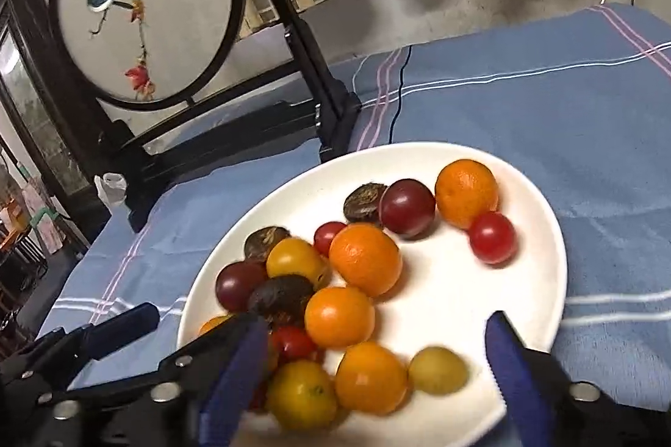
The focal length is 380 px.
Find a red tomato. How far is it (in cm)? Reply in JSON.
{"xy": [491, 232], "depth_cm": 20.3}
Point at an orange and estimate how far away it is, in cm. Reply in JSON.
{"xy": [366, 257], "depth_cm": 21.1}
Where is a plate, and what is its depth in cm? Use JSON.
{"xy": [448, 296], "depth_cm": 21.7}
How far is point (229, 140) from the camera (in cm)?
45.0
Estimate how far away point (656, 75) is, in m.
0.287
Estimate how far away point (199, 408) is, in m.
0.071
